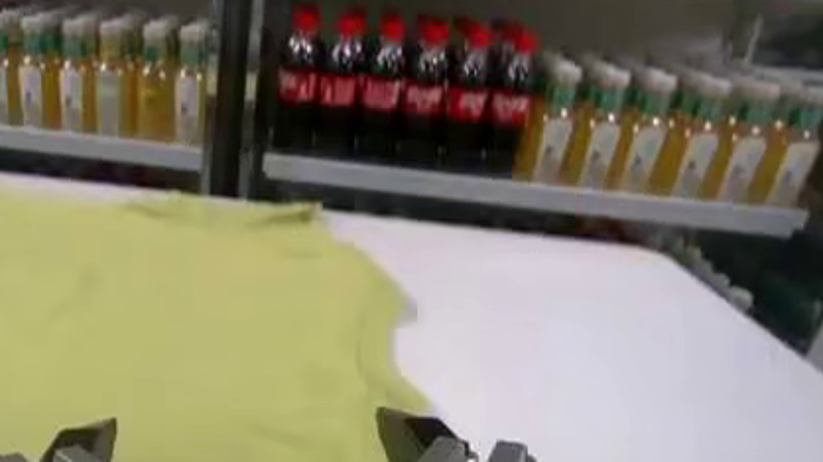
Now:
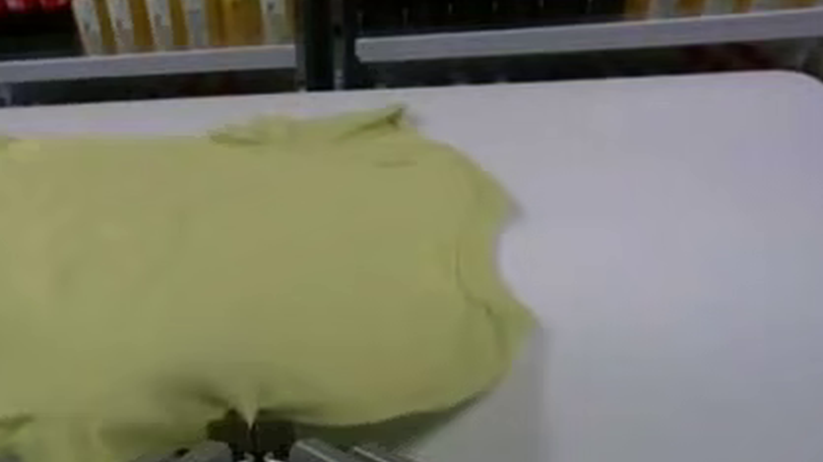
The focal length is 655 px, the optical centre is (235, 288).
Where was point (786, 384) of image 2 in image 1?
out of view
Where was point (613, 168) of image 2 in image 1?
[489, 323]
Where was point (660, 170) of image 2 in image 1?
[534, 332]
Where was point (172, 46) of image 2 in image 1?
[80, 128]
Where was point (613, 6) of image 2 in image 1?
[503, 166]
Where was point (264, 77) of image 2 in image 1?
[170, 175]
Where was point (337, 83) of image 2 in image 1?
[242, 192]
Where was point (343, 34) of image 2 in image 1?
[252, 148]
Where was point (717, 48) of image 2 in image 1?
[590, 219]
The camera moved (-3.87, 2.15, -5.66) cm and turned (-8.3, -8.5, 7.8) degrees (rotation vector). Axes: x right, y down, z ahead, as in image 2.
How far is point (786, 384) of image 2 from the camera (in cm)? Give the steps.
In image 1: out of view, so can't triangulate
Depth ≈ 30.9 cm
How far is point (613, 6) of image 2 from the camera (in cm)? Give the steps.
In image 1: (503, 166)
Lens distortion: small
With the camera's turn undone = (503, 166) rotated by (8.3, 8.5, -7.8) degrees = (611, 3)
Parallax in y = 3 − 6 = -3 px, too small to triangulate
Depth ≈ 104.8 cm
